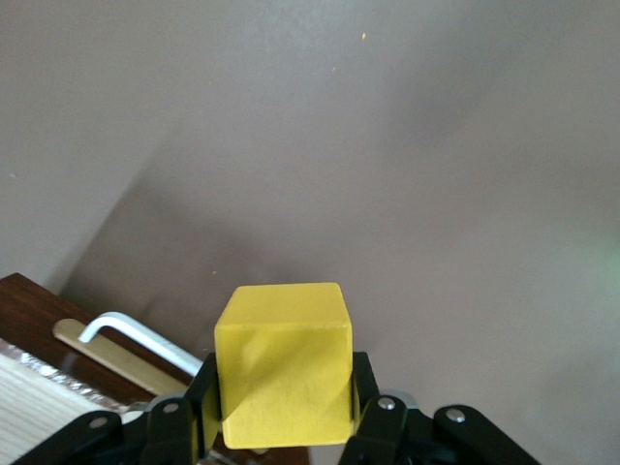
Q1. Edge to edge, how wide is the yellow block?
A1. Approx. 0.049 meters

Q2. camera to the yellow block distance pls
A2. Approx. 0.134 meters

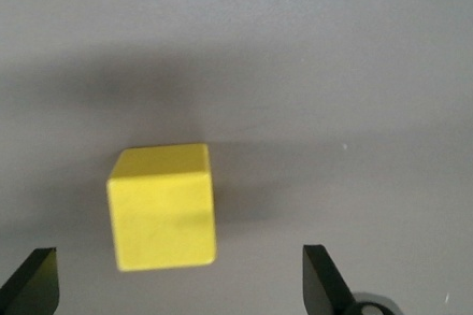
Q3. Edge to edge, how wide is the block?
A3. Approx. 0.050 meters

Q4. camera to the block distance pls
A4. Approx. 0.201 meters

